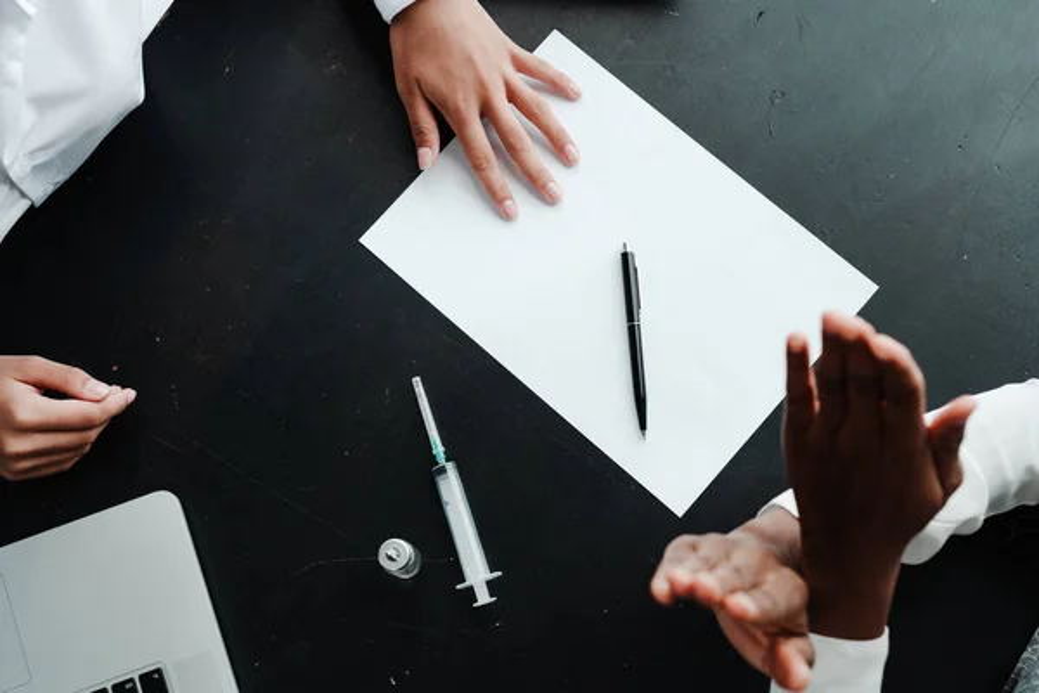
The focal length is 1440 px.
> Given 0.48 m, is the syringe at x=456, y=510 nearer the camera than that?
nope
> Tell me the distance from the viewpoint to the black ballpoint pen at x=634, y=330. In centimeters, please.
100.8 cm
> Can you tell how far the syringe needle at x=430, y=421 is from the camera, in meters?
1.022 m
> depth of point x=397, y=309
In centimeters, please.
103.9 cm
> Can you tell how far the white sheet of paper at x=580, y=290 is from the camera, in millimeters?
1024 mm
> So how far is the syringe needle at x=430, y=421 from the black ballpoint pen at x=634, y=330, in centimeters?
15.8 cm
